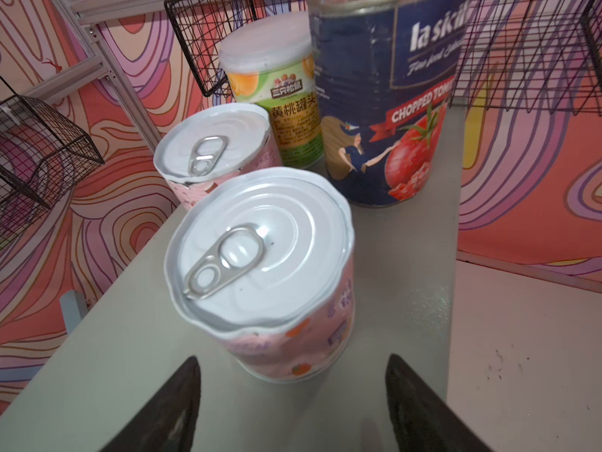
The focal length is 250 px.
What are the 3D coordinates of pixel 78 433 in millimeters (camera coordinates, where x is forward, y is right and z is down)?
(122, -113, 98)

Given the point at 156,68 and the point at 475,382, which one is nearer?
the point at 475,382

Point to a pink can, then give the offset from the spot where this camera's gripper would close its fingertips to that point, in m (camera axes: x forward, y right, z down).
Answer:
[263, 250], offset (0.000, -0.009, -0.042)

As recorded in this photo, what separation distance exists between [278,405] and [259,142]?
12.5 centimetres

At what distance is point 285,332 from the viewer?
0.078 meters

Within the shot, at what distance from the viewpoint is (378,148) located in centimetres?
14.4

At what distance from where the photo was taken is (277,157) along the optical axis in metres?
0.162

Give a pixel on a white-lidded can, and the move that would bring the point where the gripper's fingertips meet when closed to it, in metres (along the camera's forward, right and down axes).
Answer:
[274,78], offset (0.071, -0.012, -0.141)

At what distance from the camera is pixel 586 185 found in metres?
0.388

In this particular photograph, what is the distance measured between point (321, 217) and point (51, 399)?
0.582 ft

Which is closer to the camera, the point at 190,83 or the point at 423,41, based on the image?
the point at 423,41

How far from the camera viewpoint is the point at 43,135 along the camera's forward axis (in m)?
0.484

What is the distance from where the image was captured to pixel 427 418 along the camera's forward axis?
6.8 cm

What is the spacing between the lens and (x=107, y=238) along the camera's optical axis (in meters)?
0.654

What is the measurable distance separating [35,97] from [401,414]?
2.373 feet

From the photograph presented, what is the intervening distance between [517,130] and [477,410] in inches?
14.89

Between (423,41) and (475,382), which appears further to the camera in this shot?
(475,382)

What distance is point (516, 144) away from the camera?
0.387m

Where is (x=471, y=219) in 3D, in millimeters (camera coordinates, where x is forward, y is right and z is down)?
(498, 321, -13)
